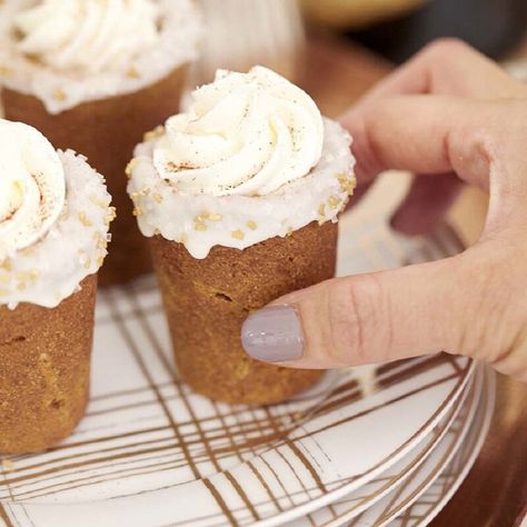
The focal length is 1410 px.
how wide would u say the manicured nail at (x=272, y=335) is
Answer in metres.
Roughly 0.012 m
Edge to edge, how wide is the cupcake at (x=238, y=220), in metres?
Roughly 0.045 m
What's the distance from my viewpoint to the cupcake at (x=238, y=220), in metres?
Roughly 0.306 m
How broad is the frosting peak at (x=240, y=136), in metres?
Roughly 0.038 m
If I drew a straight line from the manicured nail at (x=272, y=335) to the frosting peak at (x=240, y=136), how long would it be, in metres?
Roughly 0.045 m
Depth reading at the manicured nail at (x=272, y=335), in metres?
Roughly 0.311 m
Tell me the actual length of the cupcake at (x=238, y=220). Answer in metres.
Roughly 0.075 m
